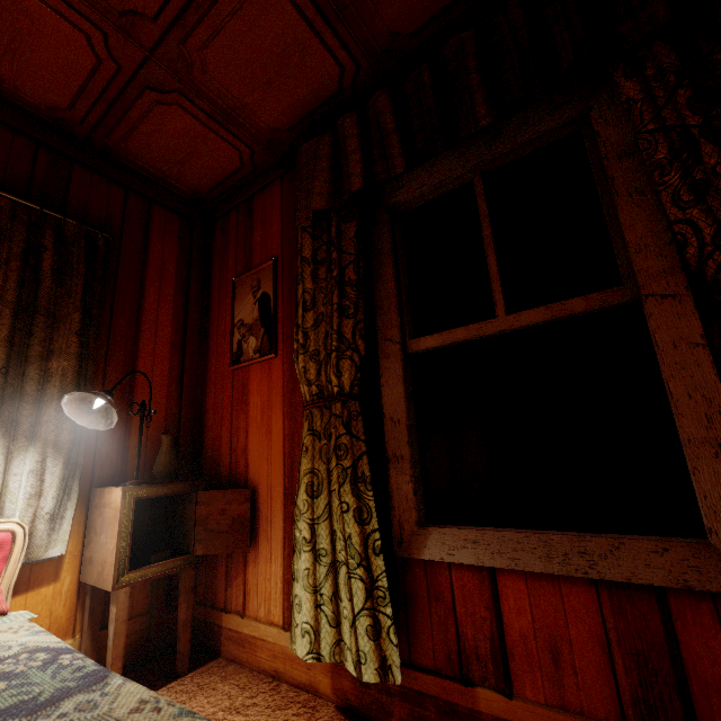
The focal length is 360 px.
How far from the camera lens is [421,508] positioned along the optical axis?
4.75 ft

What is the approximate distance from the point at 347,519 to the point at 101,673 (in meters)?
0.80

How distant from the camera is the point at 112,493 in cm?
174

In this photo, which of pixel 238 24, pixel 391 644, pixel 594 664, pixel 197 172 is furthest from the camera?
pixel 197 172

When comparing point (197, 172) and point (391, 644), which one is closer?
point (391, 644)

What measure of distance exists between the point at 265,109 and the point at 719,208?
6.96ft

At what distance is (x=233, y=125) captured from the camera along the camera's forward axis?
7.02 ft

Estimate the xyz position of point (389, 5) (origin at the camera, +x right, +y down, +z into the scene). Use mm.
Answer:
(129, -1592, 1614)

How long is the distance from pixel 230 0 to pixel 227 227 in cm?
131

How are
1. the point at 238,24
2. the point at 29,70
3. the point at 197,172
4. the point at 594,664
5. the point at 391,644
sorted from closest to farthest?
1. the point at 594,664
2. the point at 391,644
3. the point at 238,24
4. the point at 29,70
5. the point at 197,172

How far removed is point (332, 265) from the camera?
171 centimetres

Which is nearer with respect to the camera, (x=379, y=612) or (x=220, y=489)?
(x=379, y=612)

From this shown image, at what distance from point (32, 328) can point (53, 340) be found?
13cm

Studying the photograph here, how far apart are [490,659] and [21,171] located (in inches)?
123

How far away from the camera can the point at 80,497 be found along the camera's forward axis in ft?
6.14

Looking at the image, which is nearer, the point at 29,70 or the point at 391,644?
the point at 391,644

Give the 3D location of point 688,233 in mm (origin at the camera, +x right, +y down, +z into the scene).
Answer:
(897, -346, 984)

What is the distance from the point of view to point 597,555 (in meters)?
1.06

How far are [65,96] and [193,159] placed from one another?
652 mm

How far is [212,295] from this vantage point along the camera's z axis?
103 inches

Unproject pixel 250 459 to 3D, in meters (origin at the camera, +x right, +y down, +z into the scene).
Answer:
(-0.63, 0.56, 2.06)

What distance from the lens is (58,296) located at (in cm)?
185

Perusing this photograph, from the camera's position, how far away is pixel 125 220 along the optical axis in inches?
92.3
